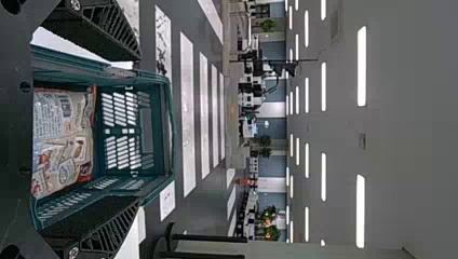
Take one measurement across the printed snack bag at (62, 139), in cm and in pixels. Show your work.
Physical size ≈ 14.0 cm
Endpoints: (62, 187), (64, 90)
Size in pixels = √((64 − 62)² + (187 − 90)²) = 97 px
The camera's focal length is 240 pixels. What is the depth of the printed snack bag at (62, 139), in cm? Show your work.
Depth = focal length × physical size ÷ size in pixels = 240 × 14.0 ÷ 97 = 34.6 cm
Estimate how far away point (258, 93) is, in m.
9.955
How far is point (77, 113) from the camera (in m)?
0.353
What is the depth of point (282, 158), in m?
13.685
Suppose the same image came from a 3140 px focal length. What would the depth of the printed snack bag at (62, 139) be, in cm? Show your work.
Depth = focal length × physical size ÷ size in pixels = 3140 × 14.0 ÷ 97 = 453.2 cm
